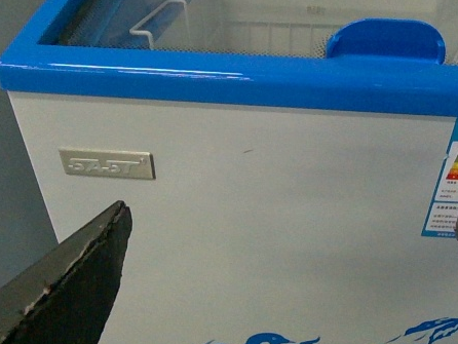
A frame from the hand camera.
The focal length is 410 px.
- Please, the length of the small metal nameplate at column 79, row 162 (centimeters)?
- 6.9 centimeters
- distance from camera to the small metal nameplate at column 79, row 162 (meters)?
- 0.295 meters
